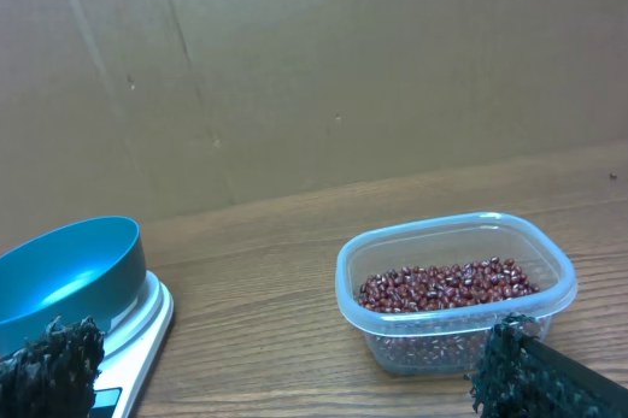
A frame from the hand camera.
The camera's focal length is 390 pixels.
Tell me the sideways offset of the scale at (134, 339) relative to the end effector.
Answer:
left by 5.9 in
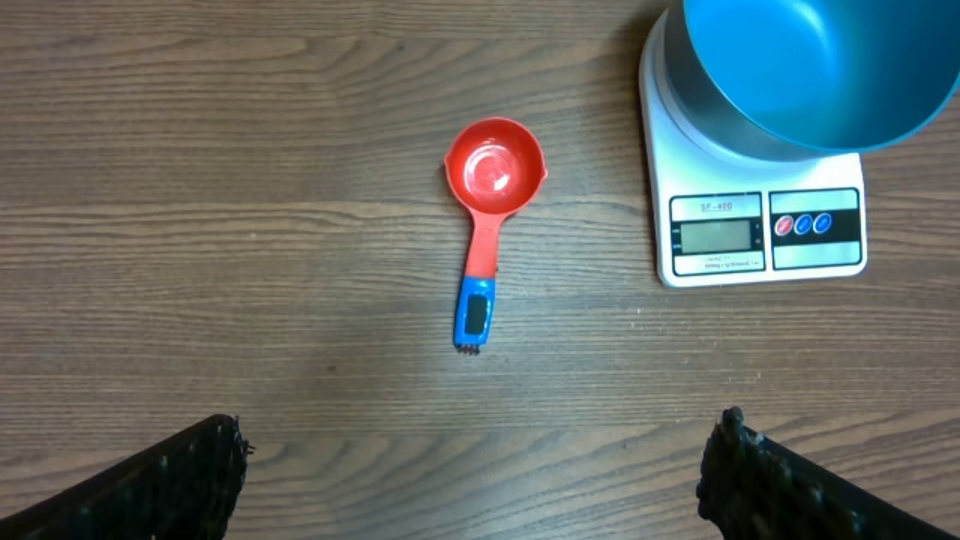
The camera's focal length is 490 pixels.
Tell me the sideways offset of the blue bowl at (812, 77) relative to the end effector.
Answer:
right by 9.0 in
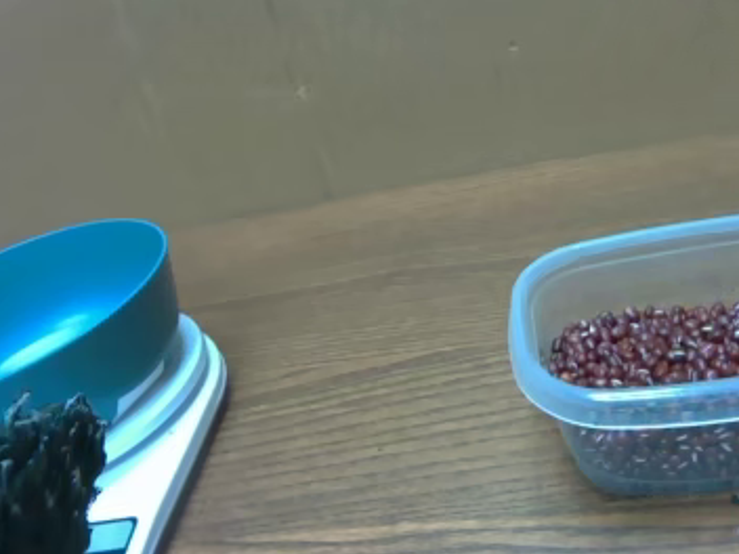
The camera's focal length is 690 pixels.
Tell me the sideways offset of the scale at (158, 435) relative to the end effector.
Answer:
left by 5.9 in
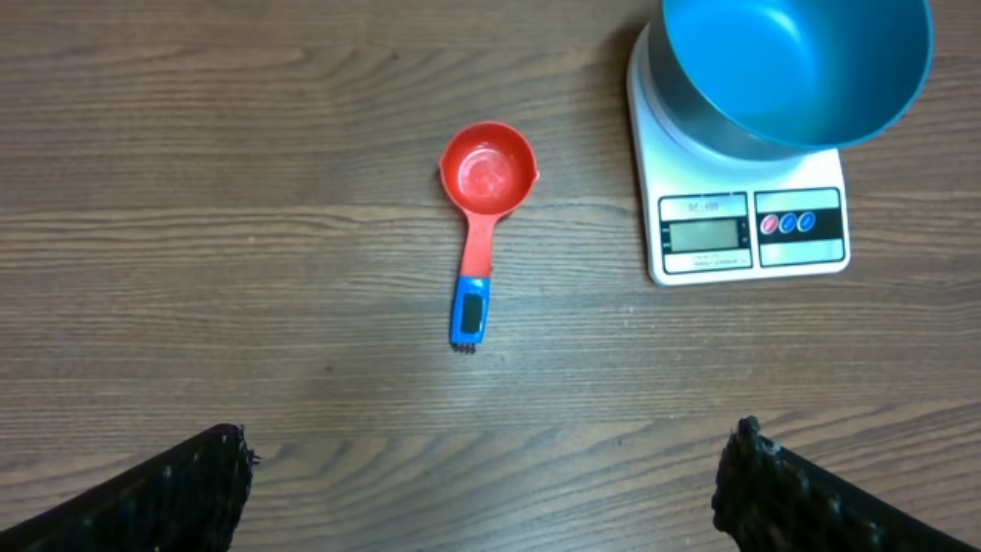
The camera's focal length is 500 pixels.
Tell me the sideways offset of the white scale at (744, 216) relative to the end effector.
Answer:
right by 7.1 in
